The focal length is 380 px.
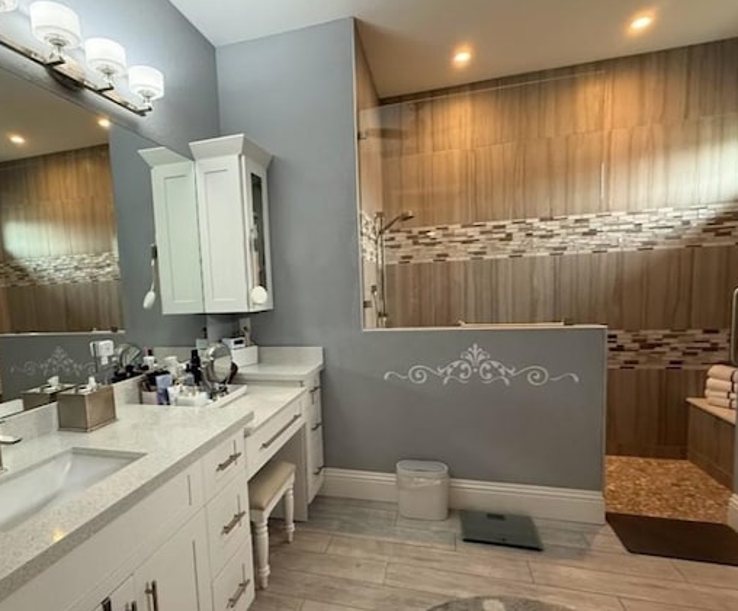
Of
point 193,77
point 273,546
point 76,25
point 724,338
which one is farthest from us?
point 724,338

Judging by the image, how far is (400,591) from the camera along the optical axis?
1.63 meters

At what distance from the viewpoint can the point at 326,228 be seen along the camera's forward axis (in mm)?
2453

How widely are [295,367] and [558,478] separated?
168 centimetres

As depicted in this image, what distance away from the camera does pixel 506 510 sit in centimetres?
219

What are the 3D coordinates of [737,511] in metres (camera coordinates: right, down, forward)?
(1.96, 1.10, 1.93)

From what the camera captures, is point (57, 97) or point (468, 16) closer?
point (57, 97)

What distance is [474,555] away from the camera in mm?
1846

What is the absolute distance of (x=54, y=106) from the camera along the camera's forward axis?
1516 millimetres

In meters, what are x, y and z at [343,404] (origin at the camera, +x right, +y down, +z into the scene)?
(-0.16, 0.66, 2.46)

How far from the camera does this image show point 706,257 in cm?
287

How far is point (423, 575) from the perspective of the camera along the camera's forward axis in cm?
172

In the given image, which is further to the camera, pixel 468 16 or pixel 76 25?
pixel 468 16

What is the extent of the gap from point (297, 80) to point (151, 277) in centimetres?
153

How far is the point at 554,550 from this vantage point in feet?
6.10

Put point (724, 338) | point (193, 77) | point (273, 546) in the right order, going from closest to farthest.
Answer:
point (273, 546)
point (193, 77)
point (724, 338)

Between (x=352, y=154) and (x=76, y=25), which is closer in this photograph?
(x=76, y=25)

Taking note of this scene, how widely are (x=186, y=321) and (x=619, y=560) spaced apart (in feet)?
8.41

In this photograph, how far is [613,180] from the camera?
302 centimetres

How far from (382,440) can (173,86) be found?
240 cm

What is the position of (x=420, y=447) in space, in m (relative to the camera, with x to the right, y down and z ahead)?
(0.33, 0.90, 2.33)

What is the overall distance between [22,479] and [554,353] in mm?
2329

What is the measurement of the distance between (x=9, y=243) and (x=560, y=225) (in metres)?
3.37
